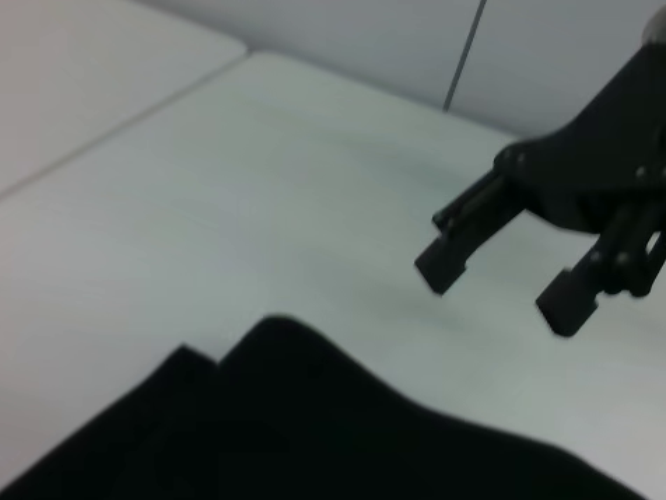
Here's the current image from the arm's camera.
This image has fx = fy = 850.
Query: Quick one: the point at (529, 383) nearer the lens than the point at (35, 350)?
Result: no
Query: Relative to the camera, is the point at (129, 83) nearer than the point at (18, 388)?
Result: no
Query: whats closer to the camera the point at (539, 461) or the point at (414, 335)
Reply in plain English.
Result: Looking at the point at (539, 461) and the point at (414, 335), the camera sits closer to the point at (539, 461).
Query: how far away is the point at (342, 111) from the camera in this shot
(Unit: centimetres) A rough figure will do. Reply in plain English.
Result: The estimated depth of the point at (342, 111) from the camera is 77 cm.
